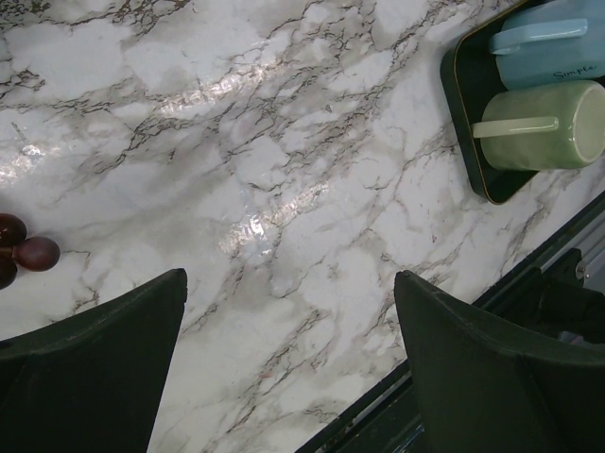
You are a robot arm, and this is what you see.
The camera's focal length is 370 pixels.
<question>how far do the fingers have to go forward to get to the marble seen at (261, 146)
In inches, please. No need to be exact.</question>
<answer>6in.</answer>
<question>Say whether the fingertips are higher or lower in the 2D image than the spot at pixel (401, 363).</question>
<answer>In the 2D image, the fingertips appear higher than the spot at pixel (401, 363).</answer>
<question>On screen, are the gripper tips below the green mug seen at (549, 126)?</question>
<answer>Yes.</answer>
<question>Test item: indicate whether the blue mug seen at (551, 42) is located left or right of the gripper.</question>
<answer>right</answer>
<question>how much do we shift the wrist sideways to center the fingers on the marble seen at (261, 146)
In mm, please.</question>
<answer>Approximately 27mm to the left.</answer>
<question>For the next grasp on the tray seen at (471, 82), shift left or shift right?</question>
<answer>Right, no doubt.</answer>
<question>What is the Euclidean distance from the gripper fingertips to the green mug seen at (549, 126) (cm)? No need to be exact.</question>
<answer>It's 32cm.</answer>
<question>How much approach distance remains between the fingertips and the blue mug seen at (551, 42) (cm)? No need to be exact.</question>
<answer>Approx. 27cm.</answer>
